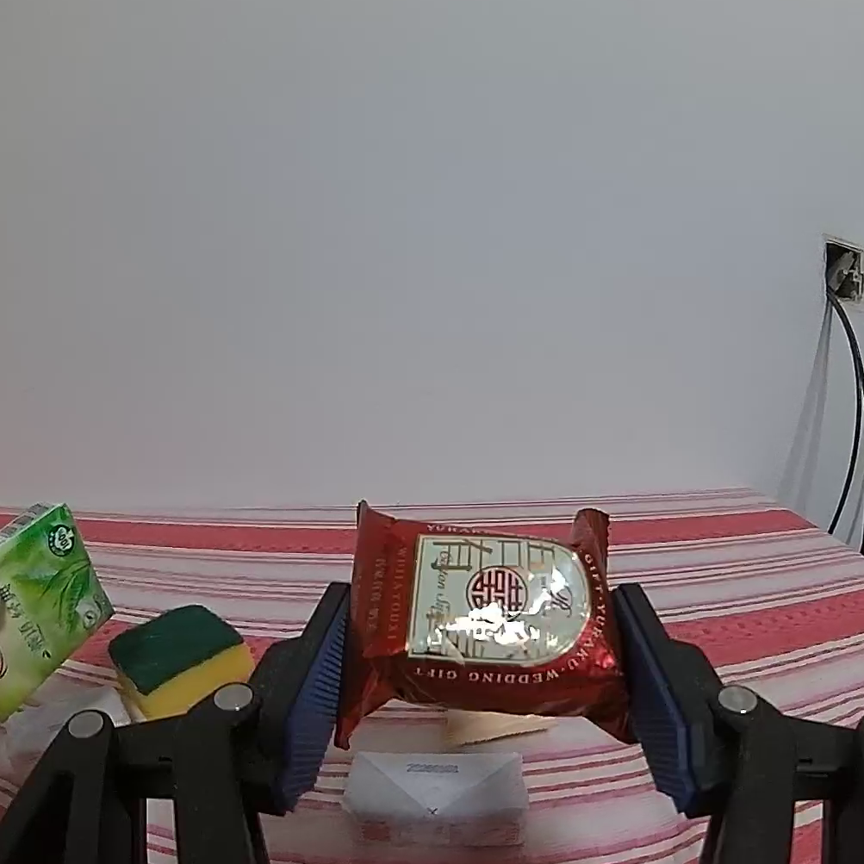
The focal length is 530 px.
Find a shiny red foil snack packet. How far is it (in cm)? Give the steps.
Position in the image: (468, 618)
Edges: (350, 625), (612, 619)
Apparent size = sqrt((612 - 350)^2 + (625 - 619)^2) = 262 px
True size: about 5.0 cm
Depth = focal length * true size / apparent size = 530 * 5.0 / 262 = 10.1 cm
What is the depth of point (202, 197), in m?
0.398
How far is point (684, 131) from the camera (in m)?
0.436
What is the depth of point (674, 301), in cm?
49.1
